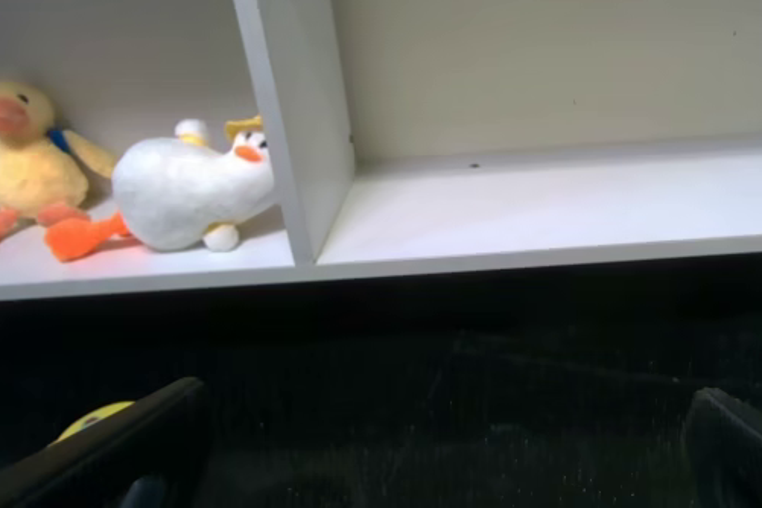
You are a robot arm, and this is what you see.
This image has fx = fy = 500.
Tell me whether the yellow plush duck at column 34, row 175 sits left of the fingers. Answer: Yes.
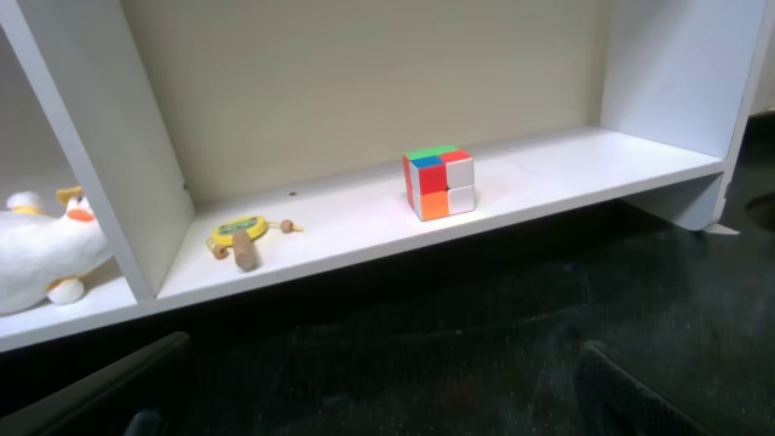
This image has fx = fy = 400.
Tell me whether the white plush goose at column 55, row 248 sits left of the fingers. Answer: Yes.
